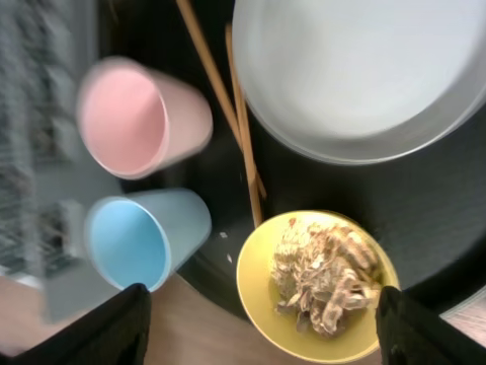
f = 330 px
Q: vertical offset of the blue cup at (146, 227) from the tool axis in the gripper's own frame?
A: Down: 8.4 centimeters.
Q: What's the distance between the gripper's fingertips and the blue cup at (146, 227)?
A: 21.6 centimeters.
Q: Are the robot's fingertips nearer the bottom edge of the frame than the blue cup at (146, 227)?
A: Yes.
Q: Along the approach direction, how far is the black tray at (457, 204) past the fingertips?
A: 13.9 centimeters.
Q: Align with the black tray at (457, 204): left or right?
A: Right.
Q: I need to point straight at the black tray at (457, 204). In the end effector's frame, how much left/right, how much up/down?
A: Right: 14.1 centimeters, down: 4.2 centimeters.
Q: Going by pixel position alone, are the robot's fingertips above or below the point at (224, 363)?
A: Above.
